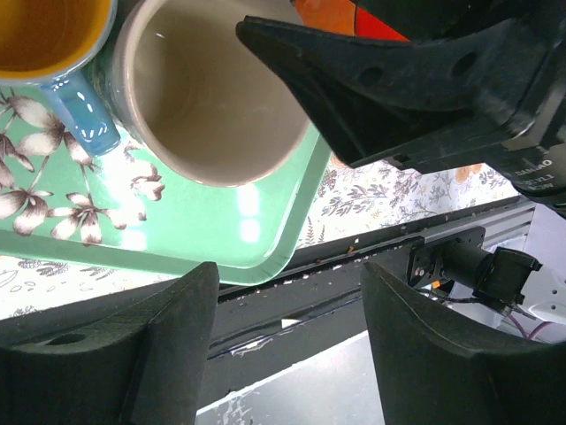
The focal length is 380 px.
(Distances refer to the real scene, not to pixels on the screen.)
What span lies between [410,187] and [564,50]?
0.43 metres

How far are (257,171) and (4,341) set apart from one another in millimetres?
241

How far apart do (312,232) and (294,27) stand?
298 mm

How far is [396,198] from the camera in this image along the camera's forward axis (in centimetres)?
49.4

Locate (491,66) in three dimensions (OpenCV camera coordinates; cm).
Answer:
(4.9, -3.4, 8.7)

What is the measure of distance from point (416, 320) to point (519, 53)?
2.63 inches

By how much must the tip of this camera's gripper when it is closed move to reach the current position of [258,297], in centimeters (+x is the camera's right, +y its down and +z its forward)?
(-2.9, 7.0, 25.6)

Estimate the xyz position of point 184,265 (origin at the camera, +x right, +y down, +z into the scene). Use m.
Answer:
(-0.086, 0.046, 0.334)

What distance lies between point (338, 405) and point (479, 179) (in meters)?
0.42

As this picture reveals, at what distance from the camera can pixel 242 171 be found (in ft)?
0.63

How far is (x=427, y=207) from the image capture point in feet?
1.78

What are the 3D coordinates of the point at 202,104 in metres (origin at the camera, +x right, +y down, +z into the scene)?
(-0.057, -0.076, 0.270)

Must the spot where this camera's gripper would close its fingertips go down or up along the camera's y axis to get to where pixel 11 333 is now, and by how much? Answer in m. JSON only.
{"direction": "down", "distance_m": 0.068}

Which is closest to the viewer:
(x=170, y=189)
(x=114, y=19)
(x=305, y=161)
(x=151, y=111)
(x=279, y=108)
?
(x=114, y=19)

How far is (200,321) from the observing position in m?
0.12

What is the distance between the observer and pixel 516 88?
0.289 ft

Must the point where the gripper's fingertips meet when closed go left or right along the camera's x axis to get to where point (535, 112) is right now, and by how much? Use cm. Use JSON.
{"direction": "right", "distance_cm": 5.8}

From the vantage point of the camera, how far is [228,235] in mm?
358

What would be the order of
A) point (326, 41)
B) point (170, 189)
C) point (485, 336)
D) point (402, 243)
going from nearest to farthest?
point (485, 336) < point (326, 41) < point (170, 189) < point (402, 243)

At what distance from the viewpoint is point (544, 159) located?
12.7 centimetres

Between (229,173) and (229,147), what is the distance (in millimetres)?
34

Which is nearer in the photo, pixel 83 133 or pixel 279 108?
pixel 83 133

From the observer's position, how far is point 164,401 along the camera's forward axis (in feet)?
0.28

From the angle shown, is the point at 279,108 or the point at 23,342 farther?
the point at 23,342

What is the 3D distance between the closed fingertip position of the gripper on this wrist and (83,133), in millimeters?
112

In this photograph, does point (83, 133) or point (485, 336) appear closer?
point (485, 336)

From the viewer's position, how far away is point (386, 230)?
507 millimetres
